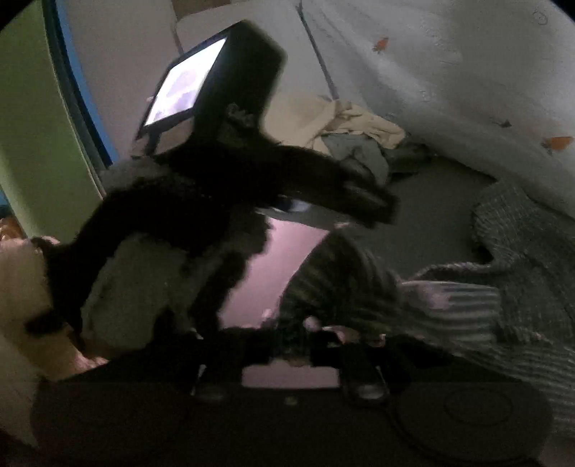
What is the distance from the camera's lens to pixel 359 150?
647 millimetres

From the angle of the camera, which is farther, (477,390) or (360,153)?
(360,153)

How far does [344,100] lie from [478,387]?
93.1cm

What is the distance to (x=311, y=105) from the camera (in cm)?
79.3

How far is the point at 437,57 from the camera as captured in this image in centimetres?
42.6

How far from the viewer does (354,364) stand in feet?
0.229

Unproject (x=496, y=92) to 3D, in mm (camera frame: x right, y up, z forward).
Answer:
(417, 320, 358)

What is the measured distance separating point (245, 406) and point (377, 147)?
28.82 inches

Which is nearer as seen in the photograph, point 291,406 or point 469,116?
point 291,406

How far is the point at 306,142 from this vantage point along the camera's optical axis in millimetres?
658

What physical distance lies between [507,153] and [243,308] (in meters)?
0.670

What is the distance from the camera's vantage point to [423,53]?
44.9 cm

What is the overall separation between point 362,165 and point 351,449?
2.217ft

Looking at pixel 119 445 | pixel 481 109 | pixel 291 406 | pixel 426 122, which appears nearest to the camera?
pixel 119 445

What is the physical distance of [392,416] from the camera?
0.047 m

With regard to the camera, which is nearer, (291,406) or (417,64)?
(291,406)

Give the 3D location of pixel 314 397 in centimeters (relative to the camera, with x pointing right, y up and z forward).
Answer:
(0.5, -3.5, 5.5)

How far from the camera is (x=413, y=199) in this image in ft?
2.210

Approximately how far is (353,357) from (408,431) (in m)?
0.034

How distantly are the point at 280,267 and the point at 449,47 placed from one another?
0.651 metres

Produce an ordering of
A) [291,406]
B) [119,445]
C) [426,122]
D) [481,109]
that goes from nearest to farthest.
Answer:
[119,445] < [291,406] < [481,109] < [426,122]

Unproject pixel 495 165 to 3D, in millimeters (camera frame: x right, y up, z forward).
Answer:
(463, 189, 460)

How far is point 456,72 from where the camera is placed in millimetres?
411
